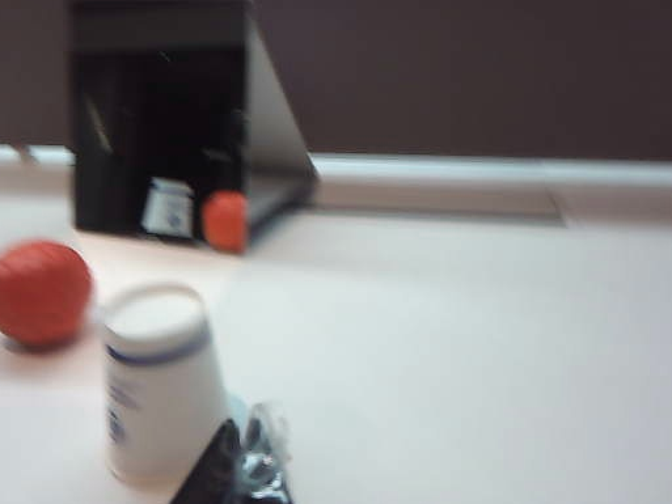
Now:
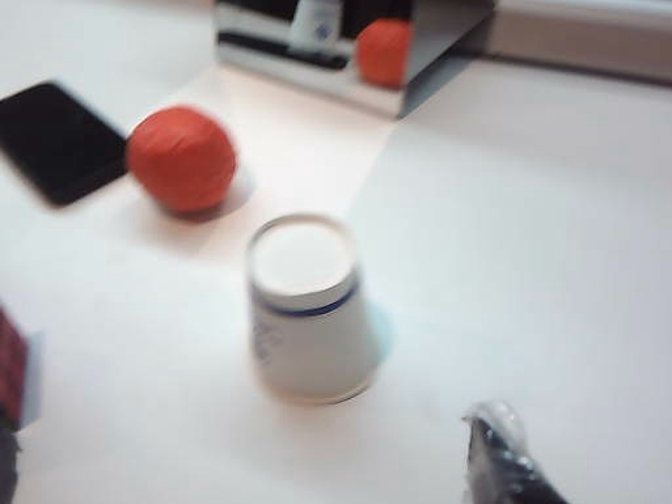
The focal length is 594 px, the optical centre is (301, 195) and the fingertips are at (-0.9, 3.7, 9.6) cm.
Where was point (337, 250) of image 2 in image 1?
[188, 306]
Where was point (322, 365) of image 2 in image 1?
[178, 430]
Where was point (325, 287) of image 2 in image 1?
[177, 329]
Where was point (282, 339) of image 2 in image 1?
[136, 402]
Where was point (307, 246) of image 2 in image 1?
[161, 307]
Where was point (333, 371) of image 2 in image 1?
[188, 437]
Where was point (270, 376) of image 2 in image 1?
[126, 462]
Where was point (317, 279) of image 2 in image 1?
[170, 325]
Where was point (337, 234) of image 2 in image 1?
[188, 297]
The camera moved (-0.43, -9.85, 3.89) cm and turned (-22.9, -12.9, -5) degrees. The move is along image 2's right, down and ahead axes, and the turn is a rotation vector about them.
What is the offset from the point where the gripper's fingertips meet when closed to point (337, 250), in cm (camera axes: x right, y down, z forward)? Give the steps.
Same point in image 1: (188, 306)
Lens distortion: small
With the camera's turn undone = (188, 306) rotated by (22.9, 12.9, 5) degrees = (326, 60)
Parallax in y = 60 − 250 = -190 px
Pixels from centre = 60 − 195 = -135 px
Depth = (focal length × move down − pixels from centre × move ahead) / parallax = (594 × (-9.85) − (-135) × 3.89) / (-190) = (-5850.9 − (-525.15)) / (-190) = -5325.75 / (-190) = 28.0 cm
Right of the camera = (x − centre x) × depth / focal length = (337 − 301) × 28.0 / 594 = 1.7 cm
Down from the camera = (y − centre y) × depth / focal length = (250 − 195) × 28.0 / 594 = 2.6 cm
Offset = (right, down, depth) − fingertips = (1.7, 2.6, 28.0) − (-0.9, 3.7, 9.6) = (2.6, -1.1, 18.4) cm
Between the fingers? no
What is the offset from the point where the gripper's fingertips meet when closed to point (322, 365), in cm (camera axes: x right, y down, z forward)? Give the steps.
Same point in image 1: (178, 430)
Lens distortion: small
With the camera's turn undone = (178, 430) rotated by (22.9, 12.9, 5) degrees = (310, 174)
Parallax in y = 174 − 365 = -191 px
Pixels from centre = 174 − 195 = -21 px
Depth = (focal length × move down − pixels from centre × move ahead) / parallax = (594 × (-9.85) − (-21) × 3.89) / (-191) = (-5850.9 − (-81.69)) / (-191) = -5769.21 / (-191) = 30.2 cm
Right of the camera = (x − centre x) × depth / focal length = (322 − 301) × 30.2 / 594 = 1.1 cm
Down from the camera = (y − centre y) × depth / focal length = (365 − 195) × 30.2 / 594 = 8.6 cm
Offset = (right, down, depth) − fingertips = (1.1, 8.6, 30.2) − (-0.9, 3.7, 9.6) = (2.0, 4.9, 20.6) cm
Between the fingers? no
